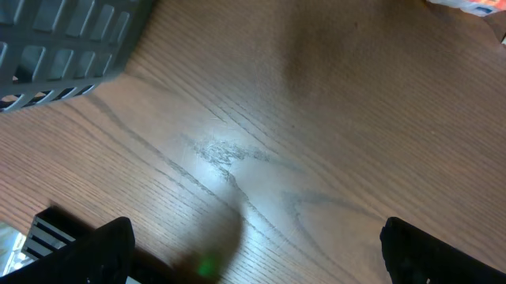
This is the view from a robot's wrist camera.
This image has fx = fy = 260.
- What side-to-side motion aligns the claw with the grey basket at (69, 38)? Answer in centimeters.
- 11 centimeters to the left
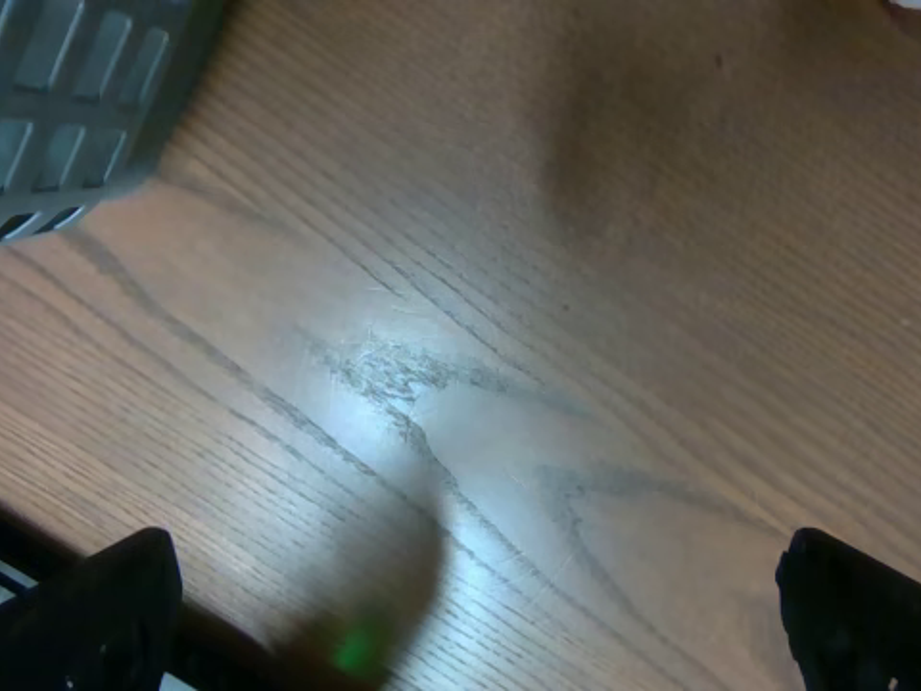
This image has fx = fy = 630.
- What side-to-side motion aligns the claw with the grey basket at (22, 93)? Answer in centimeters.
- 11 centimeters to the left
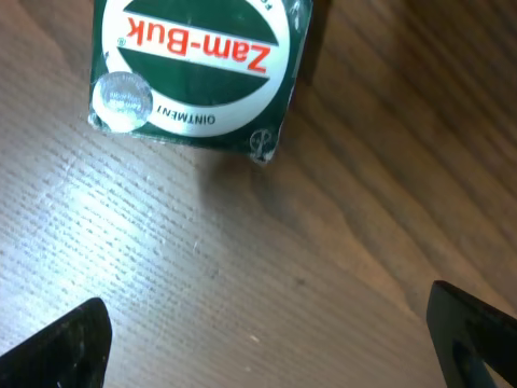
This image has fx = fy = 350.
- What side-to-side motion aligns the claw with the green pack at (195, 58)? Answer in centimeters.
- 2 centimeters to the left
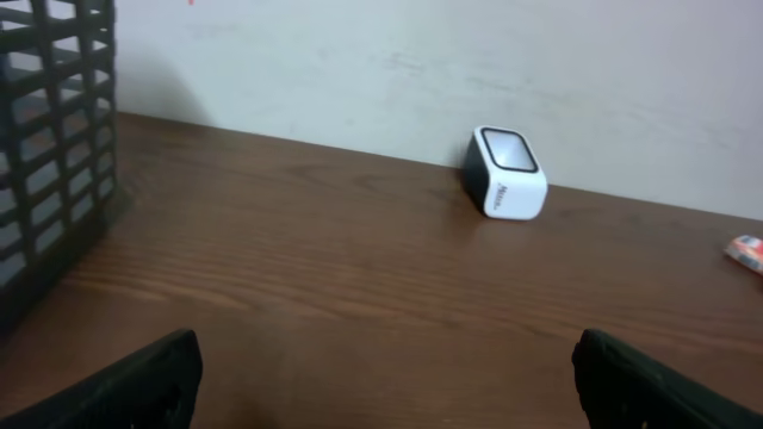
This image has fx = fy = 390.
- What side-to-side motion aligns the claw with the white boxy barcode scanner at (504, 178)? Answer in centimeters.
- 15 centimeters to the right
